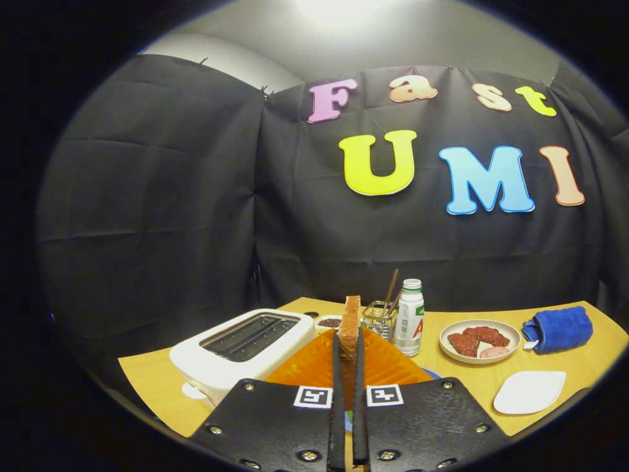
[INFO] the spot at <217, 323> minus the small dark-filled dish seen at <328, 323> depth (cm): 23.0
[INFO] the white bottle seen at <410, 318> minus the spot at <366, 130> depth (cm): -40.9
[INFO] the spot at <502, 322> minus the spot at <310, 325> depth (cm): 8.1
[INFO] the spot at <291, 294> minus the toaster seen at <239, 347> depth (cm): 69.6
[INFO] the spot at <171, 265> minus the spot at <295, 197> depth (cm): -22.2
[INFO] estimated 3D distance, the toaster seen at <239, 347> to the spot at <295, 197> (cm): 74.1
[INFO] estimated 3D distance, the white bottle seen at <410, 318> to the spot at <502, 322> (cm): 35.1
